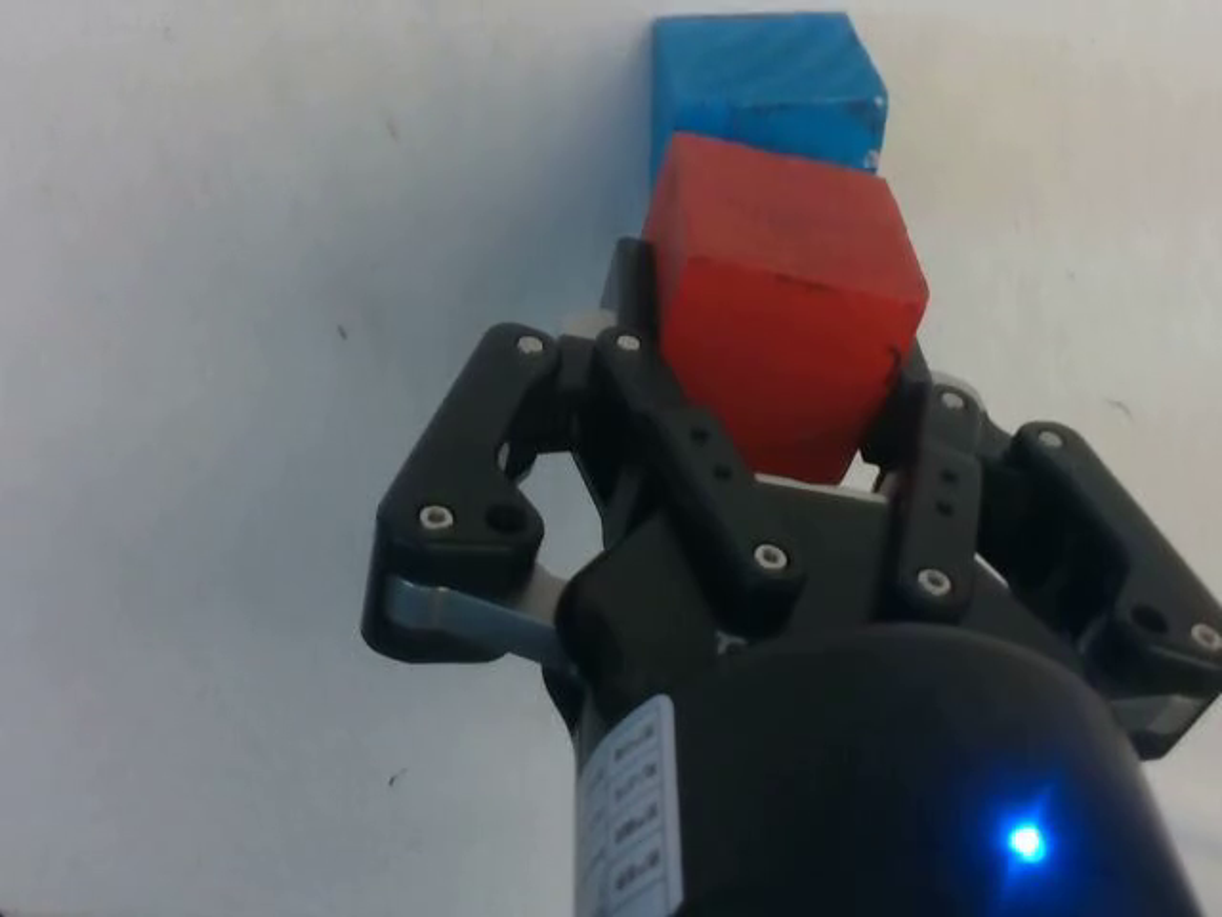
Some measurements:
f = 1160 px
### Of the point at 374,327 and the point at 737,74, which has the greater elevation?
the point at 737,74

